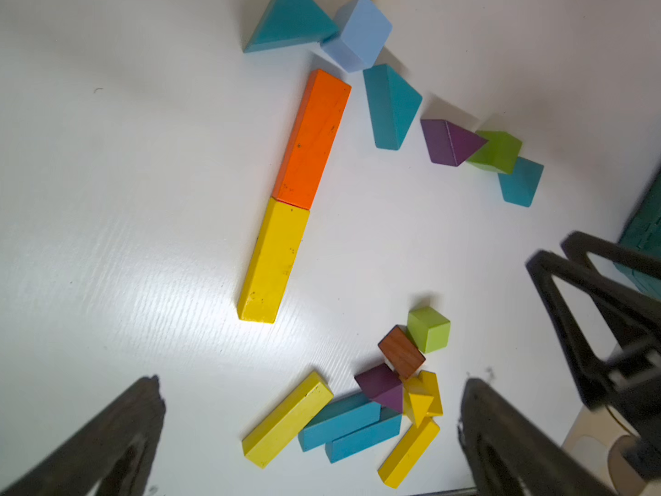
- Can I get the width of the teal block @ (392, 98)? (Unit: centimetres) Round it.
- 4cm
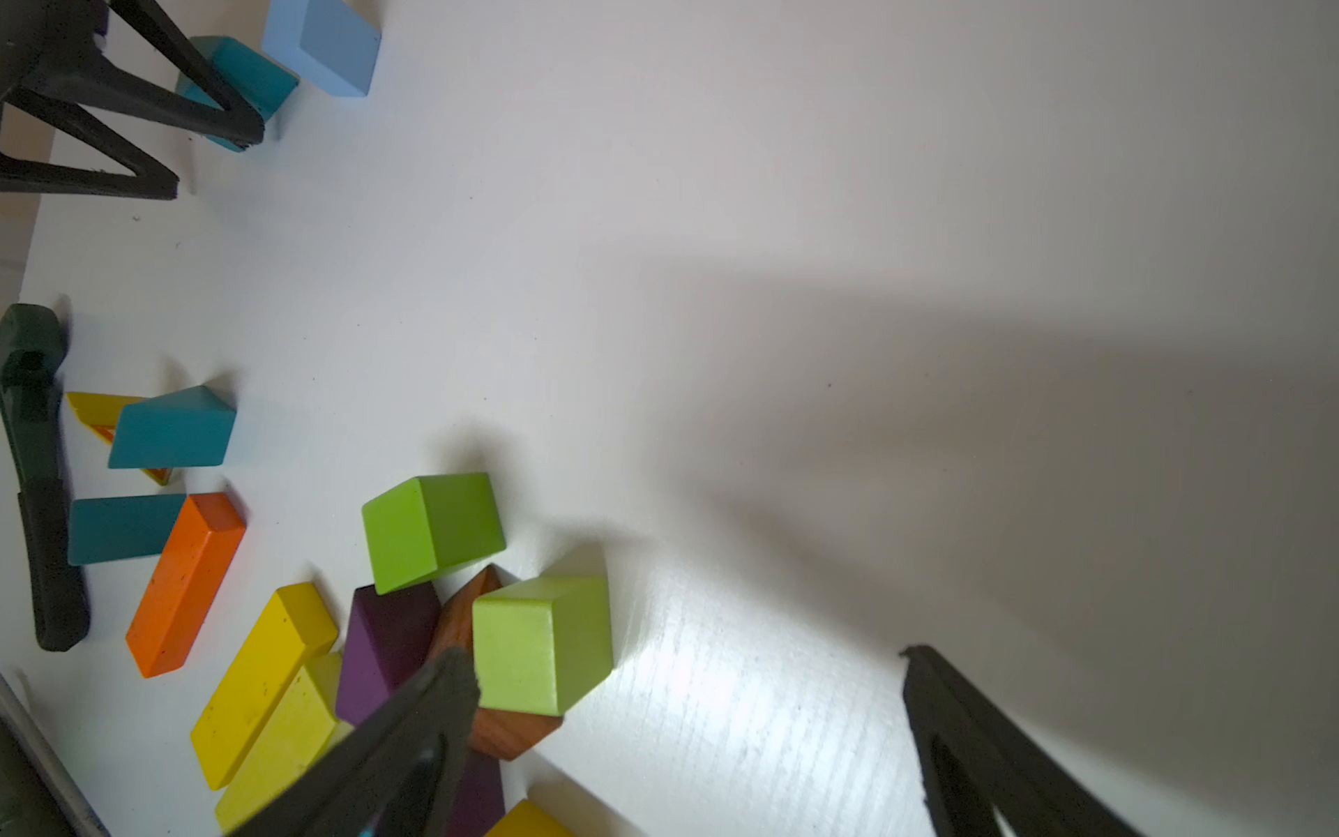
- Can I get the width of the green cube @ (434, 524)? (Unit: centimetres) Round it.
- 3cm
